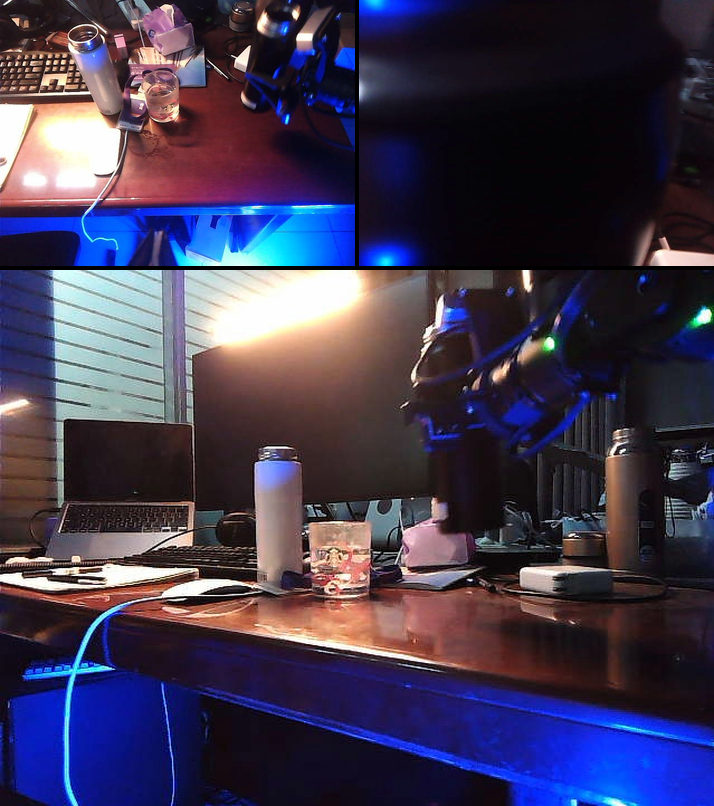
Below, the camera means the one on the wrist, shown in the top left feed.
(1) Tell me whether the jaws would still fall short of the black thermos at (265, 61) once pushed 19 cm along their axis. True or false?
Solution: true
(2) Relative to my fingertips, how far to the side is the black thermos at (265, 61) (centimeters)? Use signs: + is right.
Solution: 14
